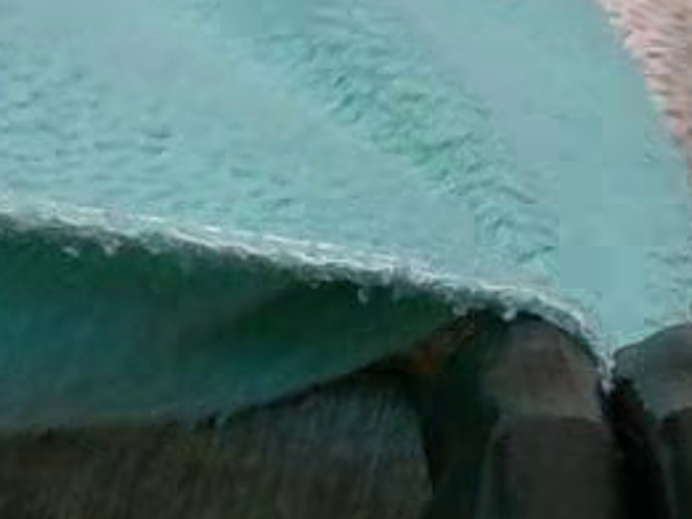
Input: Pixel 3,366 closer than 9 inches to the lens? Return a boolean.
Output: true
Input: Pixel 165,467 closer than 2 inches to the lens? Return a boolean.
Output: false
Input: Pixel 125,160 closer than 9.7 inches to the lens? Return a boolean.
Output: true
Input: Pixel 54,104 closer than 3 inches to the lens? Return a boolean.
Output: false
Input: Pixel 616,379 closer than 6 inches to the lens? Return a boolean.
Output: true
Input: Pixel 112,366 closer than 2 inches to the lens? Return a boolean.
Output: false
